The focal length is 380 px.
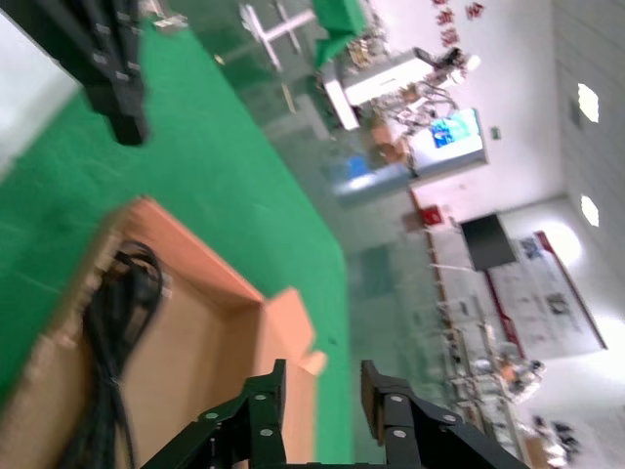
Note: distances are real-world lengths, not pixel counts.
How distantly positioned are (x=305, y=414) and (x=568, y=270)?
5.40m

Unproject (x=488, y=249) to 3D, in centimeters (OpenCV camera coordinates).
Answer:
(239.2, 18.6, 522.9)

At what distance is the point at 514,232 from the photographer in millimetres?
5458

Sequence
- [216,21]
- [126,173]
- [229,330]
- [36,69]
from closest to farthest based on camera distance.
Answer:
[36,69] < [126,173] < [229,330] < [216,21]

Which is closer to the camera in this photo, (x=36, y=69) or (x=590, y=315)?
(x=36, y=69)

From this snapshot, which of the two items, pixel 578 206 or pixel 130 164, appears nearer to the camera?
pixel 130 164

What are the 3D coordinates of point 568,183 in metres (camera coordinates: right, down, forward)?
(3.549, -0.737, 5.282)

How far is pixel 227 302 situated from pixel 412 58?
3.37m

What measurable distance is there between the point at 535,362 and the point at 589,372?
1.805 feet

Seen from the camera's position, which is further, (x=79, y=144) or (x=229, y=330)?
(x=229, y=330)

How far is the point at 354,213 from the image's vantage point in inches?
139.12

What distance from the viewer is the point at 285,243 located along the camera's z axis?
2.006 feet

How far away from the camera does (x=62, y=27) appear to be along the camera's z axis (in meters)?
0.18

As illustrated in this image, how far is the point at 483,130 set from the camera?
522.5 centimetres

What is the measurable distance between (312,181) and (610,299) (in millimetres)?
3954

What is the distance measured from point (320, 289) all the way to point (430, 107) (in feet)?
16.41

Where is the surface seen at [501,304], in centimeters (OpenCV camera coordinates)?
(238.0, 86.9, 483.9)

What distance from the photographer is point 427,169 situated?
5.71 meters

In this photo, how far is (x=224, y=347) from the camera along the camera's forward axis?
1.298ft

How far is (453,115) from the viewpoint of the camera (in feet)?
17.06

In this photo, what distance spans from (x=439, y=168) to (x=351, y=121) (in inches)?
97.89

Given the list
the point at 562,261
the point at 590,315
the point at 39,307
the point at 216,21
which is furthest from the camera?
the point at 562,261

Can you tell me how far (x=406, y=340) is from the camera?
3.73 metres
